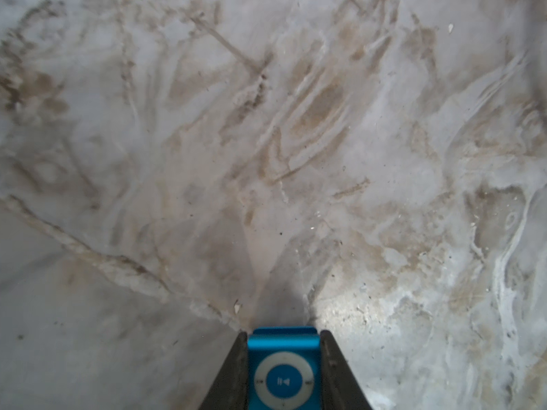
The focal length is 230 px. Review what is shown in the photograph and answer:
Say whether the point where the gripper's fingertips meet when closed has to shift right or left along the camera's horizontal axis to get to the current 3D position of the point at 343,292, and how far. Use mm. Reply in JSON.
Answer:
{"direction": "right", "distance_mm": 28}

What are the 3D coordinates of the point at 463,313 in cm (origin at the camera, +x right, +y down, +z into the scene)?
(9.2, 4.9, 10.6)

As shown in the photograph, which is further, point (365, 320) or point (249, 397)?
point (365, 320)

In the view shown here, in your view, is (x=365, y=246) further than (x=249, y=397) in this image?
Yes

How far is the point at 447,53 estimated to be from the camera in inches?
4.18

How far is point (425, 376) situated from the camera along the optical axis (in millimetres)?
104

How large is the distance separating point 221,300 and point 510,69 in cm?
16.9

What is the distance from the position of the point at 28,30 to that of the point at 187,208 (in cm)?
8.2

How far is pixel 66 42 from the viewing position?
90mm

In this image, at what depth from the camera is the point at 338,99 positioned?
0.331ft

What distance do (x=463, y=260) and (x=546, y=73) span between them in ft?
0.32

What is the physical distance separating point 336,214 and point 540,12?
13.8 centimetres

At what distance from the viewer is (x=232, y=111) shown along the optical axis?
9.6 centimetres

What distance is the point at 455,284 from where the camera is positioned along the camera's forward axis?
4.17 inches

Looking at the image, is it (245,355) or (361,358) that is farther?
(361,358)

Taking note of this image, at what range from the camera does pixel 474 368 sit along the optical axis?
10.7 centimetres

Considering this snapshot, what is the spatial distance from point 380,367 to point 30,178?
6.32 inches

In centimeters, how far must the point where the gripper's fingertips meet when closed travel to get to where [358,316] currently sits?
3.6

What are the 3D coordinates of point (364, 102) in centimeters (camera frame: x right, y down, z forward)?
(4.1, -4.2, 10.2)

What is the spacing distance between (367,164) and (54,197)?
0.411ft

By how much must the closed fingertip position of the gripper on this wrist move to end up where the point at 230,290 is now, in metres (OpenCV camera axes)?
(-0.021, -0.020, 0.002)

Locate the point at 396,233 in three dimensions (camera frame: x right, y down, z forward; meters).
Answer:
(0.057, 0.012, 0.103)

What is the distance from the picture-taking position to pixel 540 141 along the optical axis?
0.364ft

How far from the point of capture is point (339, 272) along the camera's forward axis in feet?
0.33

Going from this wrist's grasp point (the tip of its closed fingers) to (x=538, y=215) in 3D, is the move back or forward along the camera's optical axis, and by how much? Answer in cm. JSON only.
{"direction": "forward", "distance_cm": 1.7}
